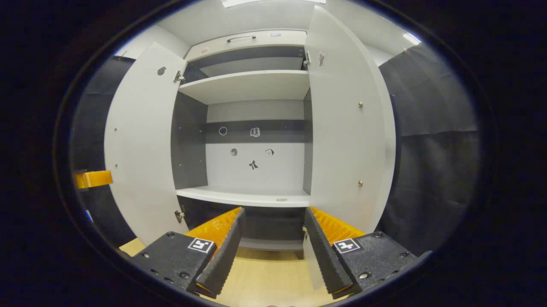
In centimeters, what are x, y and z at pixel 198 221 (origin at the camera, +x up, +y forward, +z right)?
(-33.6, 48.9, -34.9)

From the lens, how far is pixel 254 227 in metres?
0.559

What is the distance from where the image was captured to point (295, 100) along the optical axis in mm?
577

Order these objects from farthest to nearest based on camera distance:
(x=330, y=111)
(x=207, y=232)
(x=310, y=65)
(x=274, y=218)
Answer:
(x=274, y=218) > (x=310, y=65) > (x=330, y=111) > (x=207, y=232)

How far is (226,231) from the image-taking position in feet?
0.315

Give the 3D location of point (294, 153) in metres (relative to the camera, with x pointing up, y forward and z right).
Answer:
(0.016, 0.604, 0.091)

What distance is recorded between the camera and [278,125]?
0.598 metres

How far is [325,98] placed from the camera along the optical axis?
0.235 m

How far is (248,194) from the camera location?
1.684ft

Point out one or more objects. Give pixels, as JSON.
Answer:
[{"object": "drawer handle", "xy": [241, 38]}]

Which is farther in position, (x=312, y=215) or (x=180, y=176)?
(x=180, y=176)

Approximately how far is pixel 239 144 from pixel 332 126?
485mm

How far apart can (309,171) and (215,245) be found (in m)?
0.445

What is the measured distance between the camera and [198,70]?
1.411 feet

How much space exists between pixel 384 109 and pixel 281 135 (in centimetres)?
52.3

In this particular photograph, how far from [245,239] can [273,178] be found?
1.185ft

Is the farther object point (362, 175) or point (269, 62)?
point (269, 62)

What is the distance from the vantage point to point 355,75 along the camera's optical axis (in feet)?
0.372
